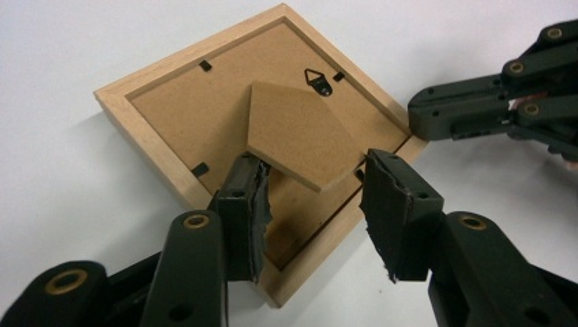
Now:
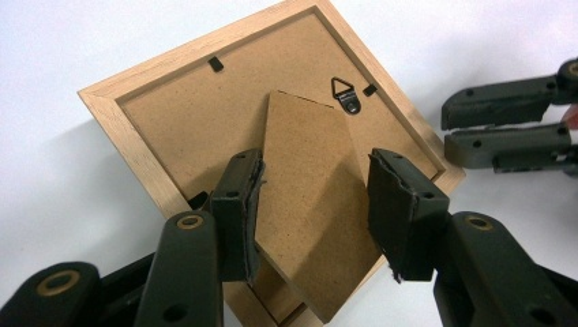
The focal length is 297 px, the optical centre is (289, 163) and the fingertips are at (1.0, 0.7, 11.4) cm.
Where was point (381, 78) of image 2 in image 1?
[347, 66]
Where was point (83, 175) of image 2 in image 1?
[98, 154]
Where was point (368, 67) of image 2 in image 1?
[335, 59]
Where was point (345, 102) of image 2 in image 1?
[318, 87]
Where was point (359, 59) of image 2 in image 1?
[326, 53]
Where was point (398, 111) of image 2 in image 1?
[365, 90]
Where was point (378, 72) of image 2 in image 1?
[344, 62]
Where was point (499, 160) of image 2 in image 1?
[455, 127]
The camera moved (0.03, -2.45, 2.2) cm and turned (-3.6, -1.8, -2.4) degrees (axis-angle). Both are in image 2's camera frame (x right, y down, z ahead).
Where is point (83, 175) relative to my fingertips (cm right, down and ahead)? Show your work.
Match in image 1: (98, 154)
Lens distortion: small
Corrected for the turn = (98, 154) rotated by (3.6, 1.8, 2.4) degrees = (111, 128)
Parallax in y = 128 − 175 = -47 px
Pixels from centre = 128 − 163 = -35 px
Depth = (focal length × move down − pixels from centre × move ahead) ÷ parallax = (297 × (-2.45) − (-35) × 2.2) ÷ (-47) = (-727.65 − (-77)) ÷ (-47) = -650.65 ÷ (-47) = 13.8 cm
Right of the camera = (x − centre x) × depth ÷ focal length = (83 − 289) × 13.8 ÷ 297 = -9.6 cm
Down from the camera = (y − centre y) × depth ÷ focal length = (175 − 163) × 13.8 ÷ 297 = 0.6 cm
From the fingertips = (right, down, depth) − fingertips = (-9.6, 0.6, 13.8) − (1.0, 0.7, 11.4) = (-10.6, -0.1, 2.4) cm
Would the fingertips close on that exact spot? no
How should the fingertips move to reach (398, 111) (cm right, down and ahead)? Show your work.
Match in image 1: (365, 90)
Lens distortion: small
Corrected for the turn = (365, 90) rotated by (3.6, 1.8, 2.4) degrees = (380, 73)
Parallax in y = 73 − 111 = -38 px
Pixels from centre = 73 − 163 = -90 px
Depth = (focal length × move down − pixels from centre × move ahead) ÷ parallax = (297 × (-2.45) − (-90) × 2.2) ÷ (-38) = (-727.65 − (-198)) ÷ (-38) = -529.65 ÷ (-38) = 13.9 cm
Right of the camera = (x − centre x) × depth ÷ focal length = (398 − 289) × 13.9 ÷ 297 = 5.1 cm
Down from the camera = (y − centre y) × depth ÷ focal length = (111 − 163) × 13.9 ÷ 297 = -2.4 cm
From the fingertips = (right, down, depth) − fingertips = (5.1, -2.4, 13.9) − (1.0, 0.7, 11.4) = (4.1, -3.1, 2.5) cm
Would the fingertips close on that exact spot? no
